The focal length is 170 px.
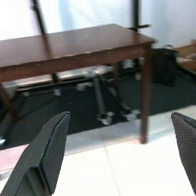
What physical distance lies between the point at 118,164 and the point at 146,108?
35.4 centimetres

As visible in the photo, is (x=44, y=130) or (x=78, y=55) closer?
(x=44, y=130)

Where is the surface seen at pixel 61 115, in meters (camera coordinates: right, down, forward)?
(-0.023, 0.011, 0.106)

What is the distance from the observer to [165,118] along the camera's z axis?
1.209m

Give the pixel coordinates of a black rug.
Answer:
(94, 102)

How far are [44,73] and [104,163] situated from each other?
600mm

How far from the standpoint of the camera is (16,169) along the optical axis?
0.224 feet

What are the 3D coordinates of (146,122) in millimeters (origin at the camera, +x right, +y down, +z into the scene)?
(273, 141, 938)

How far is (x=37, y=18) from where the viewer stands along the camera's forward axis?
133.6cm

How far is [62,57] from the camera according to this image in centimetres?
67.6

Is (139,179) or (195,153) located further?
(139,179)

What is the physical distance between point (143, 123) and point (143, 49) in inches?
16.50

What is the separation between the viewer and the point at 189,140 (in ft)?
0.298

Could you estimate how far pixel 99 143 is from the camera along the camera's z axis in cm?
108.2

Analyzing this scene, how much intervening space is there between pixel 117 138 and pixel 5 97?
0.874 meters

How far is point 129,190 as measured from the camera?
807mm

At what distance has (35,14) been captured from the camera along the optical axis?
1.319 metres

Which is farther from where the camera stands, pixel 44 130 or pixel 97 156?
pixel 97 156
